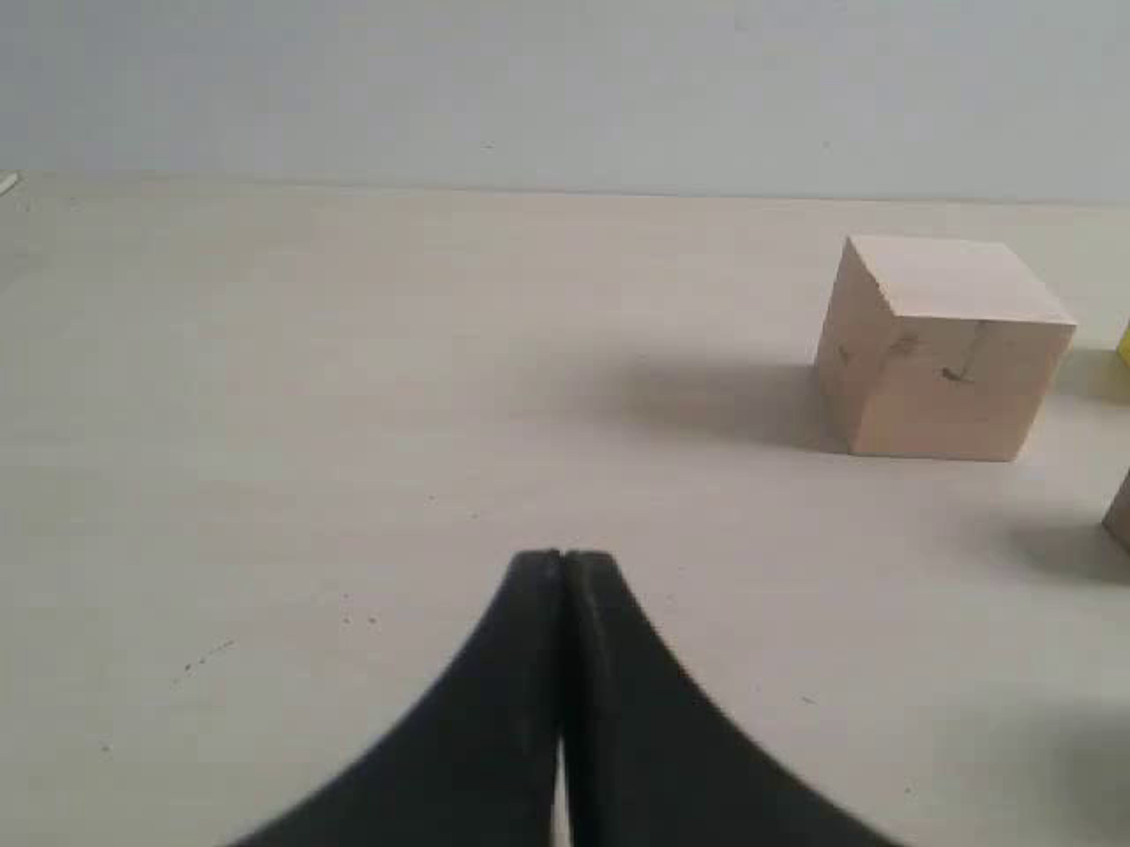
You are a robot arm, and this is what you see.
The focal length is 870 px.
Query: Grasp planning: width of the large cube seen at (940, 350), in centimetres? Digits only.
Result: 11.4
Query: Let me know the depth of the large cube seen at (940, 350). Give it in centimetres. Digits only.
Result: 38.6
